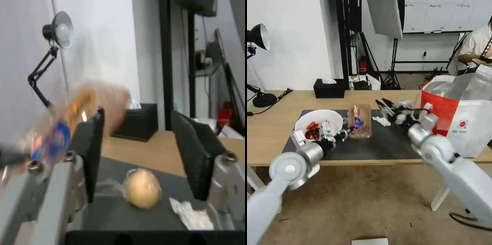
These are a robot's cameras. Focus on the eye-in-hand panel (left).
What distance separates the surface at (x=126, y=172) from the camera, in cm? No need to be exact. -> 52 cm
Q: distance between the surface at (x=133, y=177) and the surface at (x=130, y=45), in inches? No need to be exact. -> 19 in
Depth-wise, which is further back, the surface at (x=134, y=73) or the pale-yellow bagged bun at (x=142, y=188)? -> the surface at (x=134, y=73)
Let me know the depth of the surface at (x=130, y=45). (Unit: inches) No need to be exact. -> 29 in
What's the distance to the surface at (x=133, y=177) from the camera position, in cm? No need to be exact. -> 40 cm
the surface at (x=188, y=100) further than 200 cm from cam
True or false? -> false
